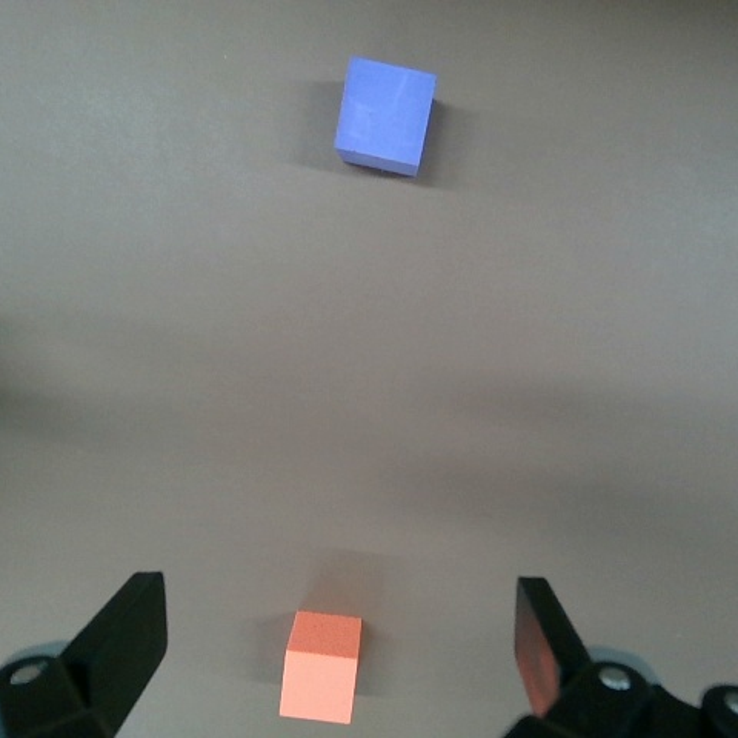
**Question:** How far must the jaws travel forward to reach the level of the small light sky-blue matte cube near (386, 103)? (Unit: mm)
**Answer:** 266 millimetres.

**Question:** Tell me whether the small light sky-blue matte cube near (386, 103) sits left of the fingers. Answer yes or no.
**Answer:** No.

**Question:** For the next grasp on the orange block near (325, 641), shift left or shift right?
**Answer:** Left.

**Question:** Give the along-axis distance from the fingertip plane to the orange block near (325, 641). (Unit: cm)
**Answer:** 32.2 centimetres.

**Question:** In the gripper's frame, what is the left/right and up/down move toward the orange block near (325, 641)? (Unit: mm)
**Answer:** 38 millimetres to the left, then 211 millimetres down.

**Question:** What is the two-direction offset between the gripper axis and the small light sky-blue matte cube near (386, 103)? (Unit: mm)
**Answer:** 14 millimetres to the right, then 213 millimetres up.

